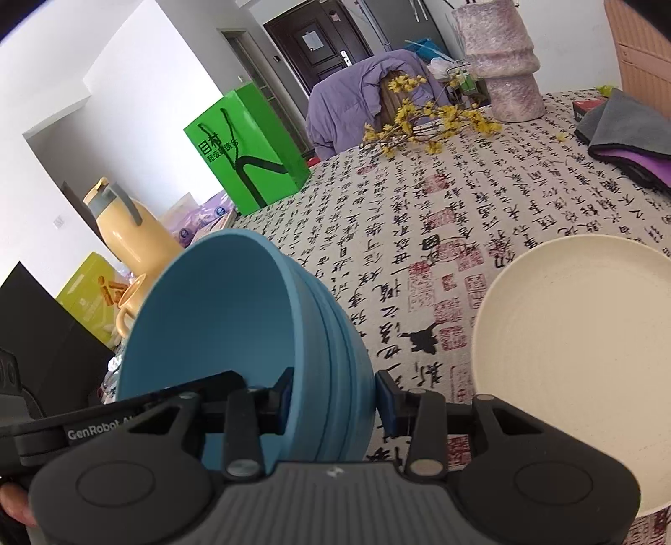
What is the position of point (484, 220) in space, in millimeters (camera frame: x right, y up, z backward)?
(159, 89, -302)

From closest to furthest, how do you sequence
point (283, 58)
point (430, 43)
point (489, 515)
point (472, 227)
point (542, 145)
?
point (489, 515), point (472, 227), point (542, 145), point (430, 43), point (283, 58)

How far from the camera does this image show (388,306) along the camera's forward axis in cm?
28.8

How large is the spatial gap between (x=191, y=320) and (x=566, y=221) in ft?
1.093

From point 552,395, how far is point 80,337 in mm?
770

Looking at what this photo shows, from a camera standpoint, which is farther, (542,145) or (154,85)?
(154,85)

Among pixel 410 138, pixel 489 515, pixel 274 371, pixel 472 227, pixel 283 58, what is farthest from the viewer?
pixel 283 58

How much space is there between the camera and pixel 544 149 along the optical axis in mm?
332

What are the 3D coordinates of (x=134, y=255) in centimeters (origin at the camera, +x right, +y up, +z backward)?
(-47.4, 11.0, -61.7)

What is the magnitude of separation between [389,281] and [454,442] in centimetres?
17.8

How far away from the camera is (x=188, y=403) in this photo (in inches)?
3.26

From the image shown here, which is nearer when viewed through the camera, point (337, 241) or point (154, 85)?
point (337, 241)

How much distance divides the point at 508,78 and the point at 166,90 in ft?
9.971

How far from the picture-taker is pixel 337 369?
10.1 centimetres

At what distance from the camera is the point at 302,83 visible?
3.830 meters

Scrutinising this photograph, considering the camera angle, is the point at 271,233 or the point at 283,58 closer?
the point at 271,233

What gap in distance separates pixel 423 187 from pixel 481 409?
378 mm

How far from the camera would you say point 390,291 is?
11.80 inches

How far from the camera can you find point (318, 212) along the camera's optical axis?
508 millimetres

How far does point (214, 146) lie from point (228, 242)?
1.849 ft

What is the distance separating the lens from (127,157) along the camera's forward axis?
8.605ft

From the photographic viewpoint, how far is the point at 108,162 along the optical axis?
2668 millimetres

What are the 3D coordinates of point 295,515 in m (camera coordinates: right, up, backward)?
(-0.007, -0.036, -0.044)
